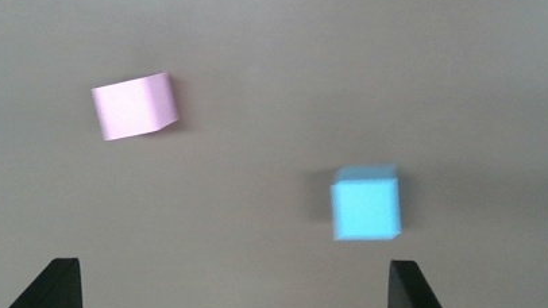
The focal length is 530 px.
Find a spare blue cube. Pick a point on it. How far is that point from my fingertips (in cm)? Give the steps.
Where the fingertips would meet: pixel (234, 291), depth ≈ 16.4 cm
Spare blue cube: pixel (367, 201), depth ≈ 53.5 cm
Forward = object depth - fingertip depth = 53.5 - 16.4 = 37.1 cm
Right of the fingertips ≈ 11.3 cm
Down from the fingertips ≈ 4.8 cm
Total distance = √(forward² + right² + down²) = √(37.1² + 11.3² + 4.8²) = 39.1 cm
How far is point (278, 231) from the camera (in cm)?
62.3
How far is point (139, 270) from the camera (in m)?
0.666
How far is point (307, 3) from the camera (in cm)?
58.1
